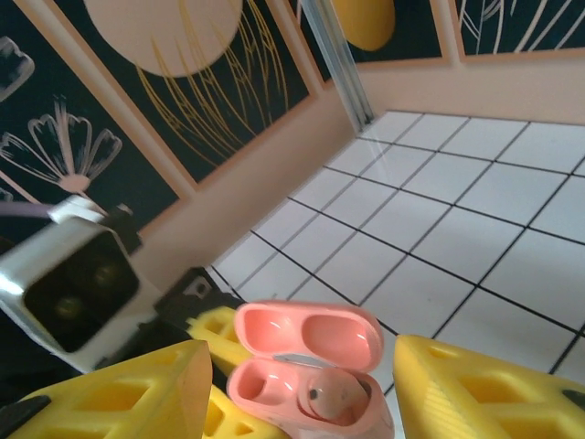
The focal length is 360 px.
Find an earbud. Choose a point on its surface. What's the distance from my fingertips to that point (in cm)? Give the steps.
Where the fingertips would meet: pixel (300, 356), depth ≈ 9.3 cm
Earbud: pixel (335, 398), depth ≈ 11.2 cm
Forward = object depth - fingertip depth = 11.2 - 9.3 = 1.9 cm
Right of the fingertips ≈ 1.2 cm
Down from the fingertips ≈ 2.0 cm
Distance = sqrt(forward^2 + right^2 + down^2) = sqrt(1.9^2 + 1.2^2 + 2.0^2) = 3.0 cm
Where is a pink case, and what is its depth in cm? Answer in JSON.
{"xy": [293, 338], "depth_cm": 13.1}
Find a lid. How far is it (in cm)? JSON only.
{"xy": [317, 334], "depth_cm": 12.6}
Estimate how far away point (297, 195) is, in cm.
71.7
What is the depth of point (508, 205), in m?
0.464
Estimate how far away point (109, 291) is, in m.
0.151
